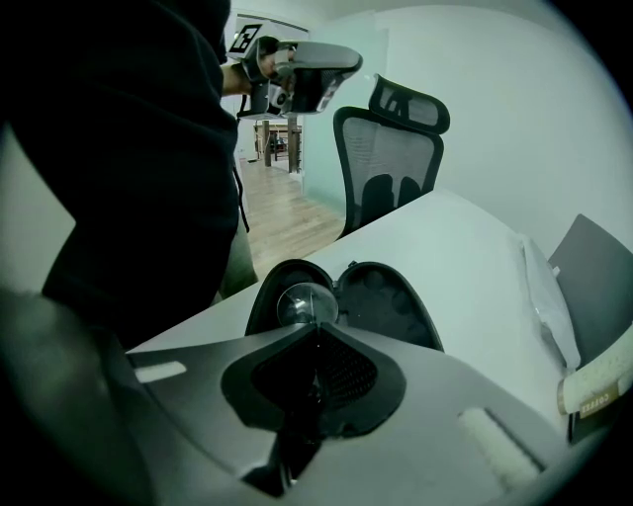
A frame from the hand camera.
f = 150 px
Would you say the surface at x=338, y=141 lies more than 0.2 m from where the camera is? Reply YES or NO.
YES
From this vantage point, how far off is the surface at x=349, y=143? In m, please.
It's 0.449 m away.
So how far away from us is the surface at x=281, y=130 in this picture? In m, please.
3.108 m from the camera.
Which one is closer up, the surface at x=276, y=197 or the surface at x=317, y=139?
The surface at x=317, y=139 is closer.
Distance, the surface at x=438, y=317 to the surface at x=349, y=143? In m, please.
Around 0.549 m.
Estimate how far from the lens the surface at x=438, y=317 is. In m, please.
About 0.141 m.
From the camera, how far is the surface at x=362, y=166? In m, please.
It's 0.489 m away.
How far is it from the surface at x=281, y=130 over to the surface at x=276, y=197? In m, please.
They're about 2.419 m apart.
